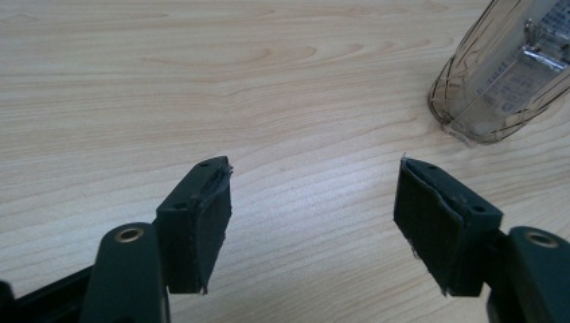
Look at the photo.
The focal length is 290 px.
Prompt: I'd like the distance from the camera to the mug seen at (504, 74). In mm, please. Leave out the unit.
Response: 176

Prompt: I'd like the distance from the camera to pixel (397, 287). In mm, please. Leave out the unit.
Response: 151

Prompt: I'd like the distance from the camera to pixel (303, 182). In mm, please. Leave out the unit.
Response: 178

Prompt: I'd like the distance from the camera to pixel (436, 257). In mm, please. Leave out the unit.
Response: 77

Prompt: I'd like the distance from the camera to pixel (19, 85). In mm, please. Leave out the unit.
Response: 181

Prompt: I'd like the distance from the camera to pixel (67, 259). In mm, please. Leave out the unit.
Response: 132

